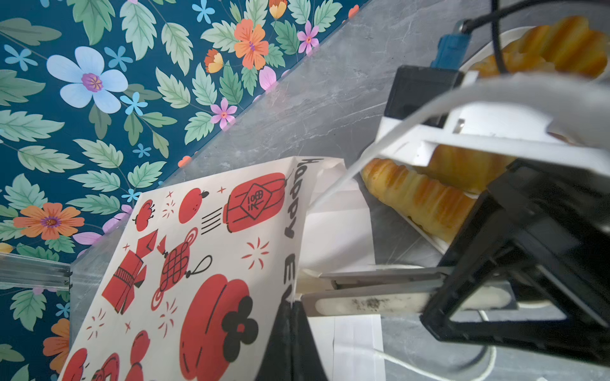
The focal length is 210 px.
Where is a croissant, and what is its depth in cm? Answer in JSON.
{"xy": [437, 205], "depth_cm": 21.4}
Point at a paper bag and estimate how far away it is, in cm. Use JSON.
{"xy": [193, 297], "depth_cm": 13.7}
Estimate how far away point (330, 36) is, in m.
0.471
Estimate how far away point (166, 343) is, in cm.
13.2
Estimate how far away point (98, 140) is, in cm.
36.9
